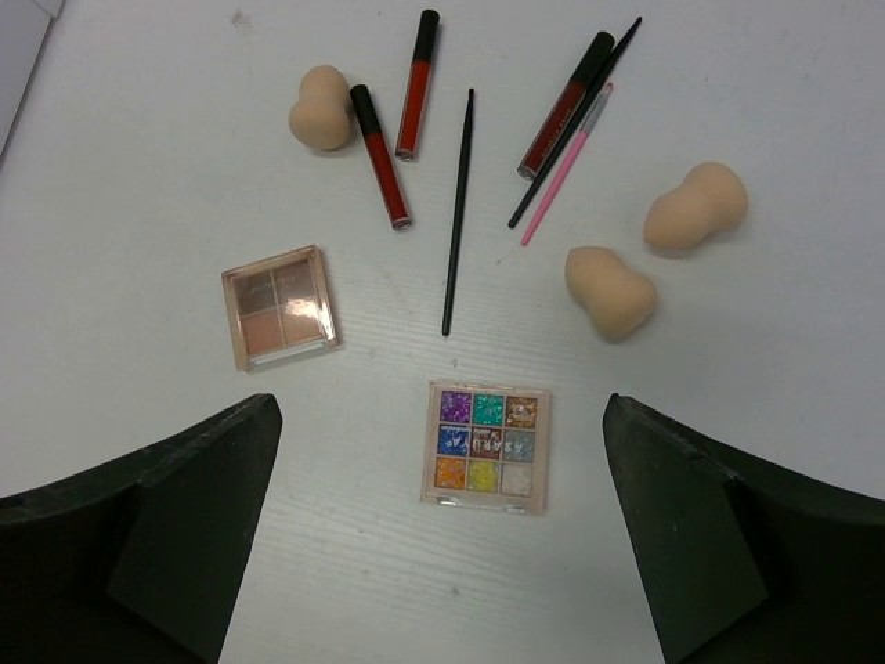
The small peach palette @ (278, 296) sits toward which compass direction, east or west, if this photo was taken with the camera level and looking north? Answer: west
As the camera sees it, on which side, left or right, is the colourful palette @ (487, 429) free to be touched without a sideways swipe also catching the small peach palette @ (278, 296)? Answer: right
